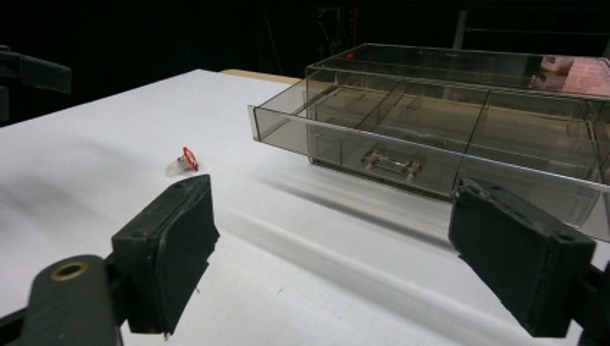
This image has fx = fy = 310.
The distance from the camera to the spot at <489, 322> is 18.2cm.
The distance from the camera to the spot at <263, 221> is 26.6cm.
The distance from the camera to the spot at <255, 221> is 26.6cm.
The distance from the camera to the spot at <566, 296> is 6.2cm.
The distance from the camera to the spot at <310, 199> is 29.0cm.
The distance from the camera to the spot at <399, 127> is 26.6cm.
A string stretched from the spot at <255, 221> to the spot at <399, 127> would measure 14.6cm.
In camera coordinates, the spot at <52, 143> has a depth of 40.8cm.
